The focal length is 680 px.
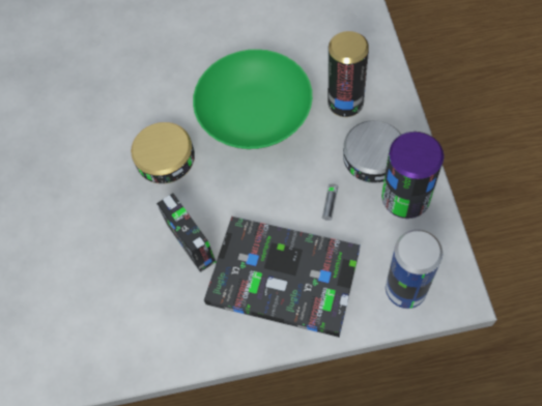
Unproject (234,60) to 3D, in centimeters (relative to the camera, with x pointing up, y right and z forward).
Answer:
(21.1, -5.4, 100.5)

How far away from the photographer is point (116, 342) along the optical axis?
85.9cm

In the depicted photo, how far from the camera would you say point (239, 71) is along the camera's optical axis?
1.012 m

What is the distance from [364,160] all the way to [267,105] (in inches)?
7.03

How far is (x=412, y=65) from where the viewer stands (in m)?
2.046

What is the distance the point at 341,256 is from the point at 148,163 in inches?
11.46

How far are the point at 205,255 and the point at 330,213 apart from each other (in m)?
0.174

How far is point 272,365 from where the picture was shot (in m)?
0.832

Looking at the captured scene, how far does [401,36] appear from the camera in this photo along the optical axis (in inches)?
82.60

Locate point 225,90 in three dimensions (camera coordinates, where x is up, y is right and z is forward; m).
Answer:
(0.167, -0.068, 1.007)

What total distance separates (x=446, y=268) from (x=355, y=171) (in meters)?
0.175

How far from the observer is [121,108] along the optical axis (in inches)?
40.01

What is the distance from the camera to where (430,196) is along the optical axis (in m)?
0.865

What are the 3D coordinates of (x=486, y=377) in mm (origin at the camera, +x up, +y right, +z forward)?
(-420, 519, 1628)

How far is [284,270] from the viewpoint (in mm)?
865

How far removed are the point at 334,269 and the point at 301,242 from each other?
0.056 metres

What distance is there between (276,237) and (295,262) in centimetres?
4.3

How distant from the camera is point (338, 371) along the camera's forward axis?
5.445ft
